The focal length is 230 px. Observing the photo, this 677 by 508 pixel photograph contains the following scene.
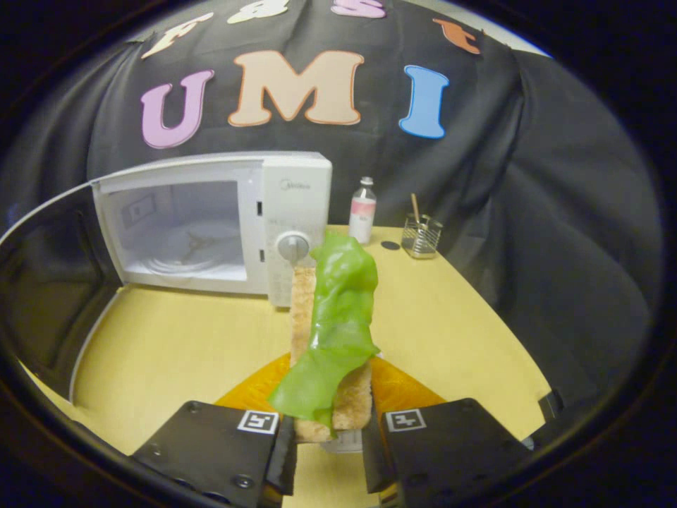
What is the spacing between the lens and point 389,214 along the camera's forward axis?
2.318ft

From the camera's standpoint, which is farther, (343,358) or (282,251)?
(282,251)

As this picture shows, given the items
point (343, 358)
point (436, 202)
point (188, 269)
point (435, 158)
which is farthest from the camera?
point (436, 202)

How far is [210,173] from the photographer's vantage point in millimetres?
249

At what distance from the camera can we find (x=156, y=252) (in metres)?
0.344

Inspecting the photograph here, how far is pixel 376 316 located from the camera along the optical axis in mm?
371

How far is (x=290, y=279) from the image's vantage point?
32.4 centimetres

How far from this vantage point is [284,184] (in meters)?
0.250

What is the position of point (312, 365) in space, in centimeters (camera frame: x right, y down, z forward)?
(-1.0, 5.3, 8.3)

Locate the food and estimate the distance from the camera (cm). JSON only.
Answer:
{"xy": [336, 331], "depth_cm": 9.5}

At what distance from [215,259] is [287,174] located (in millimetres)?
245

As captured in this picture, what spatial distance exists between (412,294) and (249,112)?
65.6cm

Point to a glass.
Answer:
(422, 236)

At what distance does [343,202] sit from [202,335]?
1.788ft

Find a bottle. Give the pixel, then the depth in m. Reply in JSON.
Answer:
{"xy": [362, 209], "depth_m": 0.544}

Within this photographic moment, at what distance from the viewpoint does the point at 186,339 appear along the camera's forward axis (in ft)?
0.837

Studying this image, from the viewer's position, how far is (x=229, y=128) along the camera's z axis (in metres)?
0.476

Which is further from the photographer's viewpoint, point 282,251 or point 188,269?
point 188,269

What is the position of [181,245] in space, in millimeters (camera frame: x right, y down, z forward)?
(-327, -22, 389)

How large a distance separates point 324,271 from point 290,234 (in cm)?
19.0
